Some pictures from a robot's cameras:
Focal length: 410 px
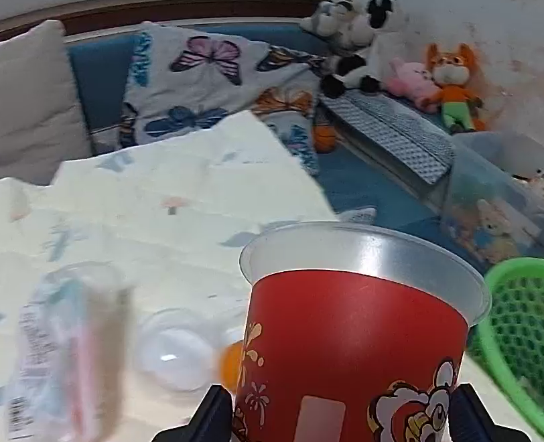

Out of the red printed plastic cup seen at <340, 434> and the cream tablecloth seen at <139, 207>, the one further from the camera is the cream tablecloth.
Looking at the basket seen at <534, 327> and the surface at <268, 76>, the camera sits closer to the basket seen at <534, 327>.
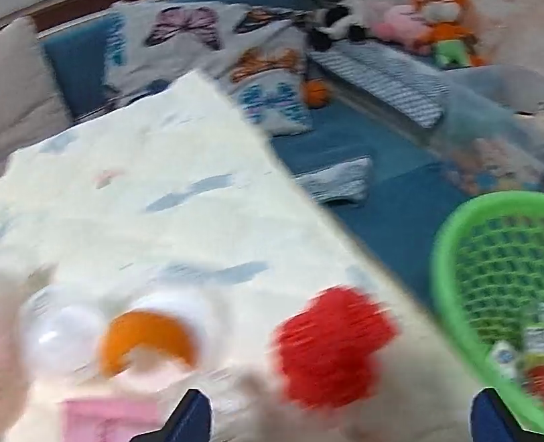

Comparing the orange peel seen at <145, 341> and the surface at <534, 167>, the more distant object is the surface at <534, 167>.
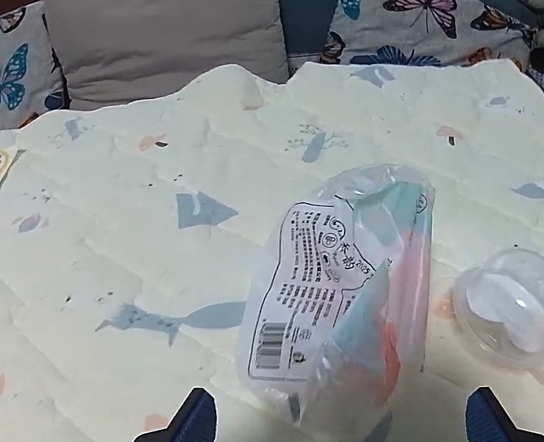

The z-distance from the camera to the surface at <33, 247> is 11.0 in.
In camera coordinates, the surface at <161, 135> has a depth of 14.6 in.
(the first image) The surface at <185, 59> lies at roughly 42.5 in from the camera.
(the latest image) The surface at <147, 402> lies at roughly 7.5 in from the camera.
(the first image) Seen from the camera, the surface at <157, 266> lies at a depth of 14.7 in.
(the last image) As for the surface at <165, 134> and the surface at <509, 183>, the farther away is the surface at <165, 134>.
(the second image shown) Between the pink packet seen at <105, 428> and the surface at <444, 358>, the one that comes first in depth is the pink packet seen at <105, 428>.
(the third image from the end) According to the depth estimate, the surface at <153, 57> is 41.7 in from the camera.
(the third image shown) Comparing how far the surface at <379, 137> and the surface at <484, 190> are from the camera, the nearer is the surface at <484, 190>.
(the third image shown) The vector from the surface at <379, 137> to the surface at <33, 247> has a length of 11.9 in.
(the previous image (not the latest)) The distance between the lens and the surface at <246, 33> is 43.5 in.
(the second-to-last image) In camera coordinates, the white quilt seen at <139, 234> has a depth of 13.5 in.
